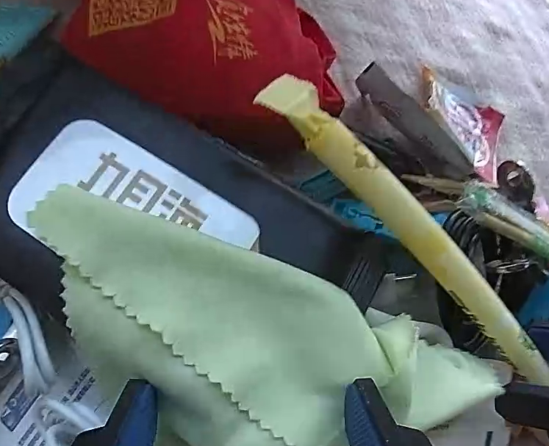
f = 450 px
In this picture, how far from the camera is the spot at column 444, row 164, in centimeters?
16.2
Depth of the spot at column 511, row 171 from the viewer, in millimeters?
188
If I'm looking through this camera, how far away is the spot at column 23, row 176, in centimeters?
10.9
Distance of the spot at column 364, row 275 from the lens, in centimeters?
13.1
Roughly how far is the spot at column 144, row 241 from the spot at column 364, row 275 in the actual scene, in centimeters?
6.4
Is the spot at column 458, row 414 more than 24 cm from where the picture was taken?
No
